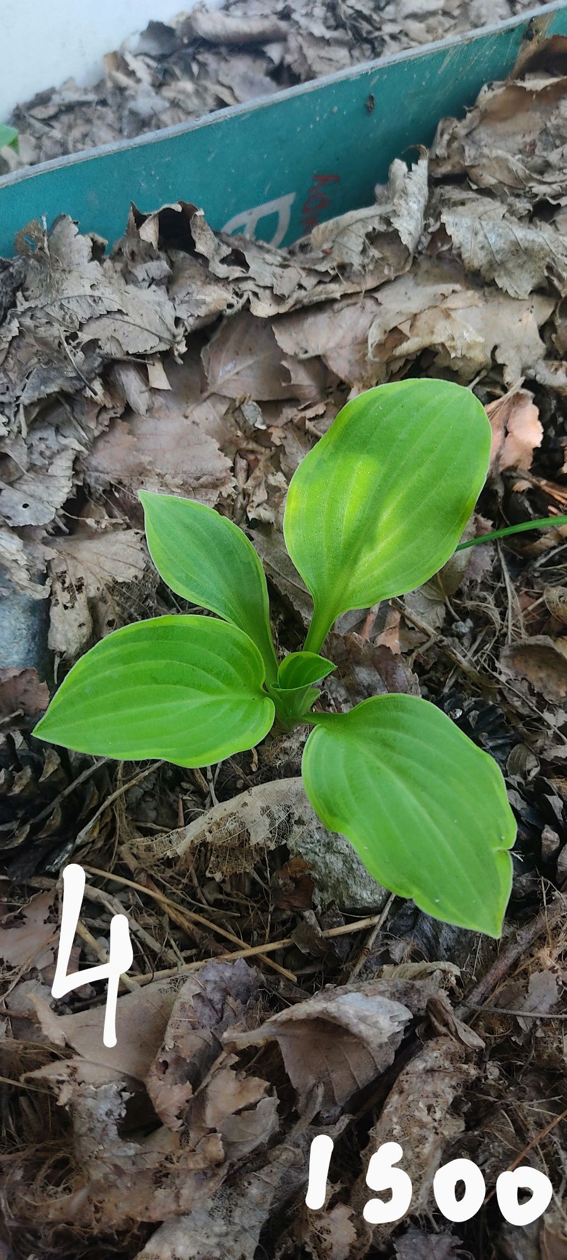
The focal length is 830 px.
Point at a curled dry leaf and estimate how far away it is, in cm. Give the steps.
Location: (162, 1086)
Endpoints: (89, 1227), (225, 962)
Size in the image = sqrt((225 - 89)^2 + (1227 - 962)^2) = 298 px
True size: about 9.6 cm
Distance from the camera = focal length * true size / size in the image = 830 * 9.6 / 298 = 26.7 cm
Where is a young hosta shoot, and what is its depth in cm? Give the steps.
Location: (238, 674)
Endpoints: (298, 466), (385, 886)
Size in the image = sqrt((385 - 298)^2 + (886 - 466)^2) = 429 px
True size: about 15.6 cm
Distance from the camera = focal length * true size / size in the image = 830 * 15.6 / 429 = 30.2 cm
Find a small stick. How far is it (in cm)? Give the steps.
Location: (259, 949)
Endpoints: (136, 979), (380, 918)
Size in the image = sqrt((380 - 136)^2 + (979 - 918)^2) = 252 px
True size: about 9.7 cm
Distance from the camera = focal length * true size / size in the image = 830 * 9.7 / 252 = 31.9 cm
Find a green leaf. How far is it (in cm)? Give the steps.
Location: (384, 495)
Endpoints: (306, 646), (457, 387)
Size in the image = sqrt((457 - 306)^2 + (646 - 387)^2) = 300 px
True size: about 11.4 cm
Distance from the camera = focal length * true size / size in the image = 830 * 11.4 / 300 = 31.5 cm
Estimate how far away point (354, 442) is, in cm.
31.3
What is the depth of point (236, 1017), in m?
0.291
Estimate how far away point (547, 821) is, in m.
0.337
